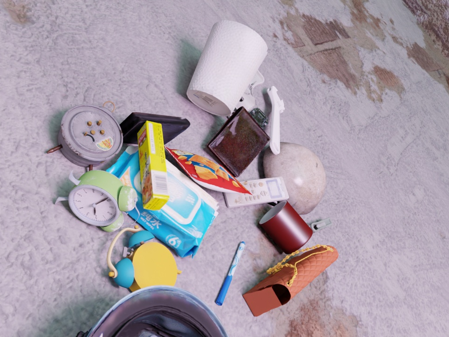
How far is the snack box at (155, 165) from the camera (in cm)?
69.0
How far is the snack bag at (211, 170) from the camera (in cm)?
80.9
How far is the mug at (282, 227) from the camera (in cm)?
88.8
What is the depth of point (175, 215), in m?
0.700
